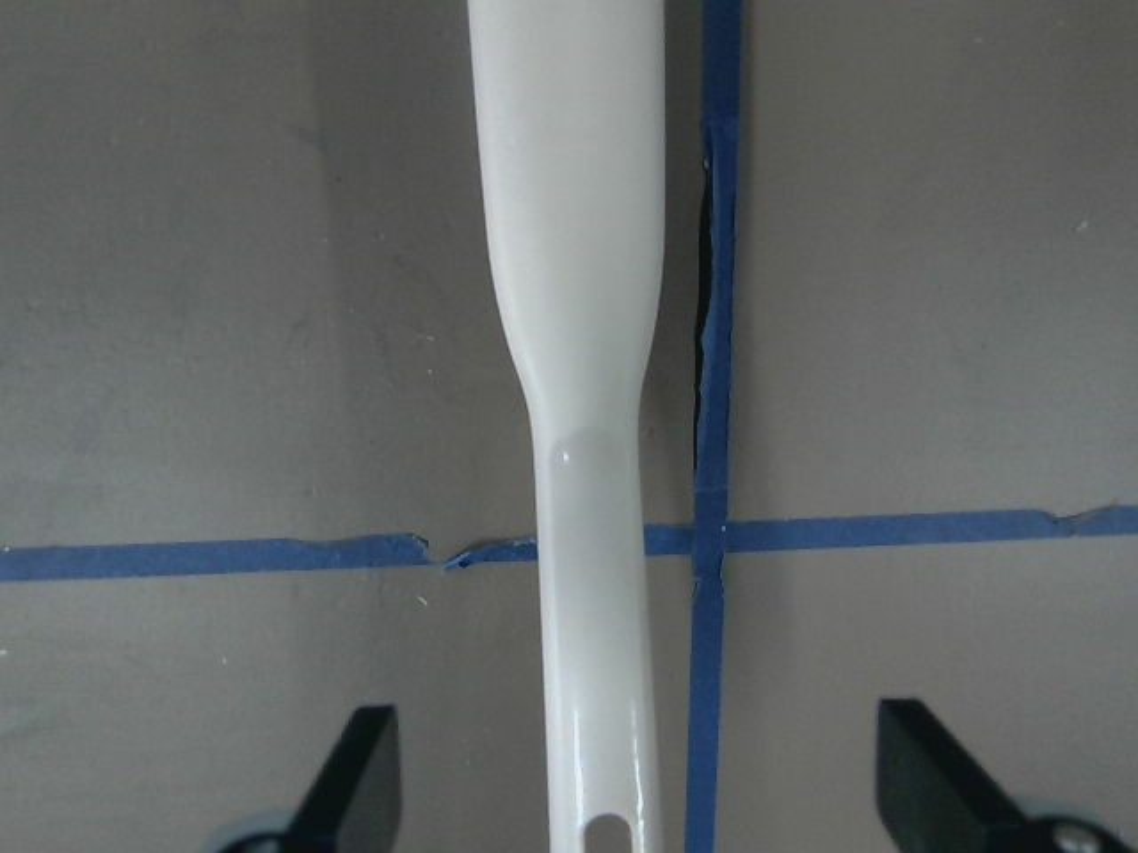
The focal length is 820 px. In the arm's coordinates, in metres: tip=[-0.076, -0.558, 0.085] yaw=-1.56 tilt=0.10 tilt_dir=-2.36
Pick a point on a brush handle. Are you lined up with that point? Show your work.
Brush handle: at (566, 70)
Where the gripper would land: (625, 697)
Gap right in the image ≈ -0.010 m
Gap up in the image ≈ 0.127 m
Image right, in the arm's axes = (cos(yaw), sin(yaw)) = (cos(-1.56), sin(-1.56)) = (0.011, -1.000)
Image up, in the arm's axes = (-sin(yaw), cos(yaw)) = (1.000, 0.011)
Move = gap right × image right + gap up × image up = -0.010 × (0.011, -1.000) + 0.127 × (1.000, 0.011) = (0.127, 0.011) m
Goal = tip + move = (-0.076, -0.558) + (0.127, 0.011) = (0.051, -0.547) m
Distance to move = √(0.127² + 0.011²) = 0.127 m
Lined up (within 0.02 m)? 0.127 ≥ 0.02, so no
